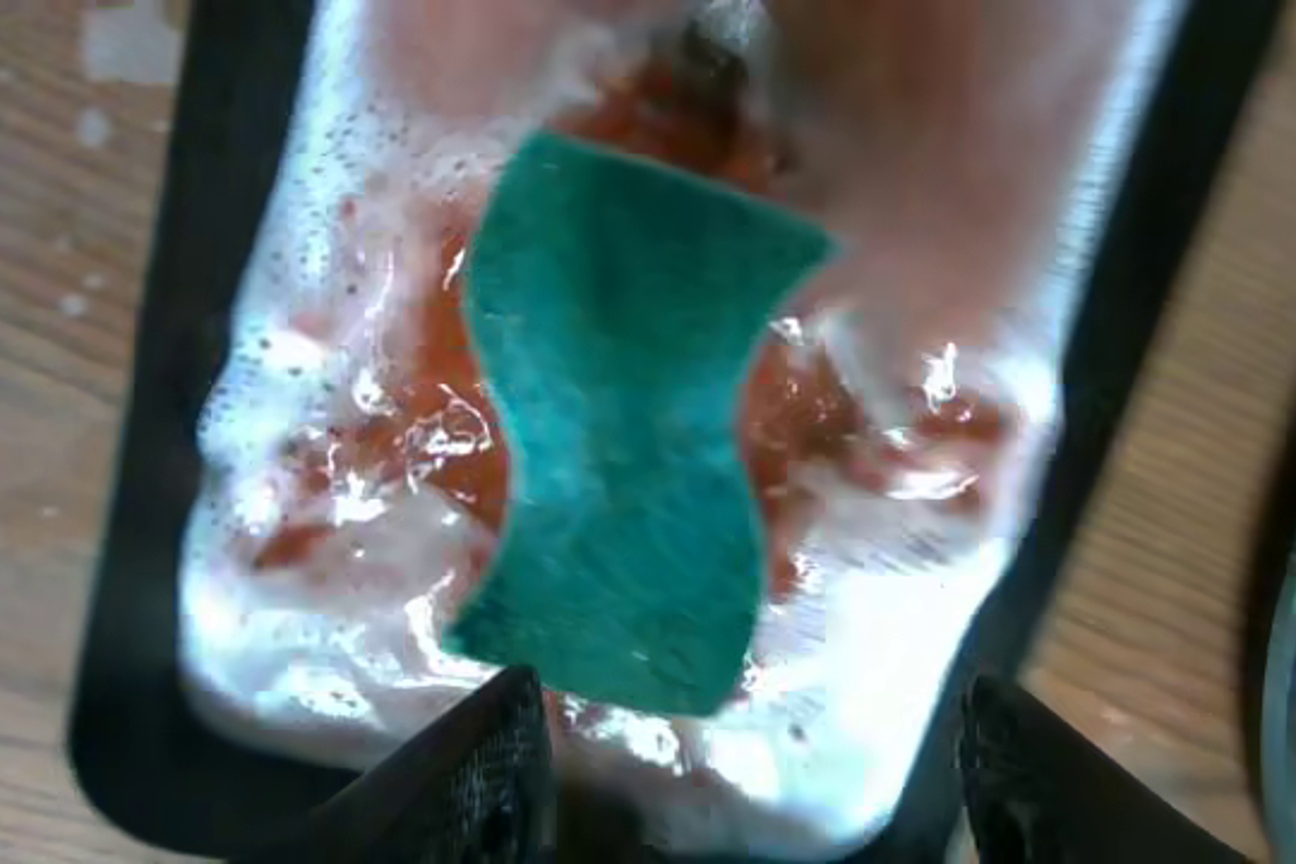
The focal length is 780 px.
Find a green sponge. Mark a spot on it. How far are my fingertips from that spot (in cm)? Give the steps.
Where the fingertips would meet: at (747, 708), depth: about 9.5 cm
Green sponge: at (634, 274), depth: about 15.2 cm
Ahead = object depth - fingertip depth = 15.2 - 9.5 = 5.7 cm
Right of the fingertips: about -2.2 cm
Down from the fingertips: about -6.5 cm
Straight-line distance = sqrt(ahead^2 + right^2 + down^2) = sqrt(5.7^2 + (-2.2)^2 + (-6.5)^2) = 8.9 cm
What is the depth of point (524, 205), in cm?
14.9
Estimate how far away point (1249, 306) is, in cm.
20.8
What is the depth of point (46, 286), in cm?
16.4
